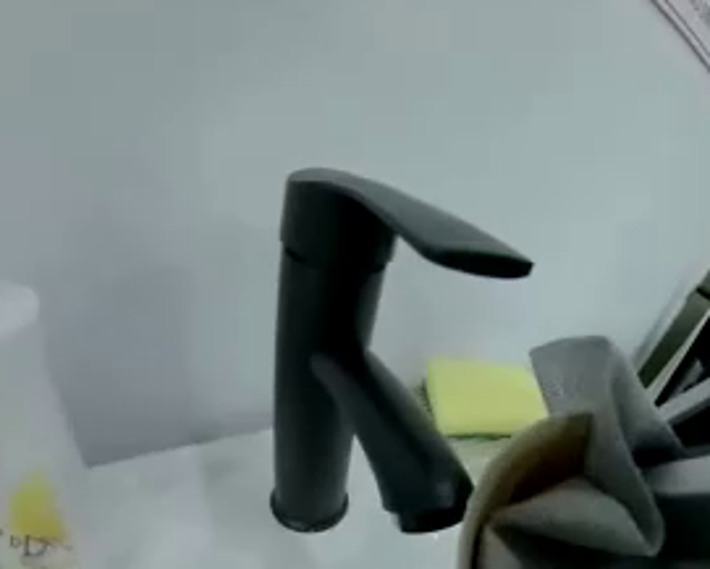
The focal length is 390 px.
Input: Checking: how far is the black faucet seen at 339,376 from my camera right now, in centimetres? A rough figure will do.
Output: 14
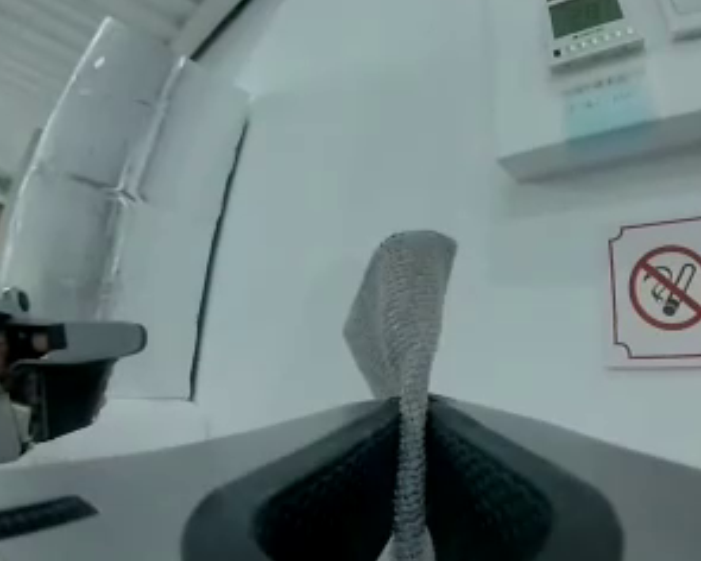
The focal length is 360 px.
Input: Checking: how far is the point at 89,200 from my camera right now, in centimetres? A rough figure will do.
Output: 57
